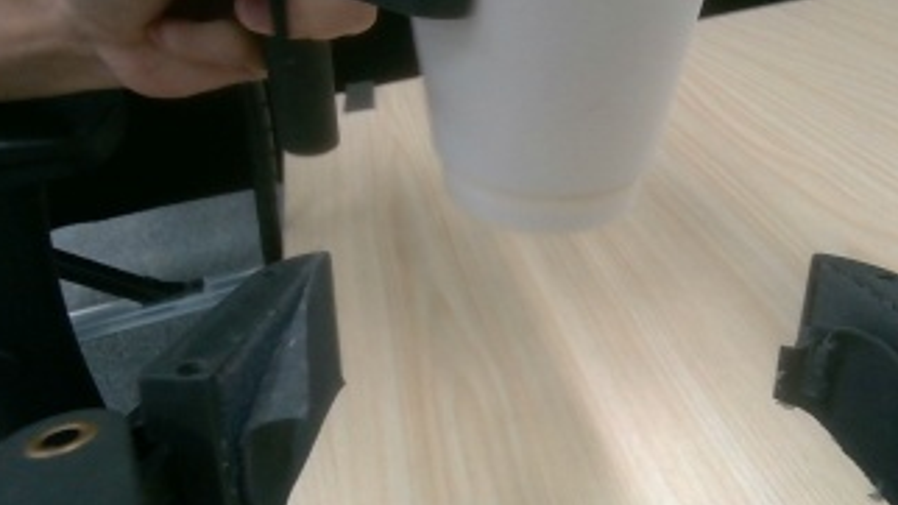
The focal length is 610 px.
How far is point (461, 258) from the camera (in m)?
0.28
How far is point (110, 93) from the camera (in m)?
0.30
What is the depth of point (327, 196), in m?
0.33
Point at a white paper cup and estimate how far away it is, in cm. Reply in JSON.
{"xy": [553, 68], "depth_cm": 13.8}
